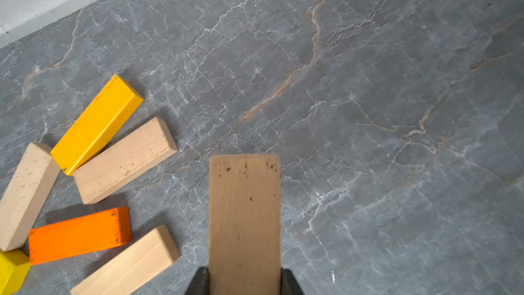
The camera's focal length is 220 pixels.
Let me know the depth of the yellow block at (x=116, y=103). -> 189 mm
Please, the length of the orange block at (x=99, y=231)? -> 90 mm
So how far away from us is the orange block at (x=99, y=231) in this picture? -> 178 mm
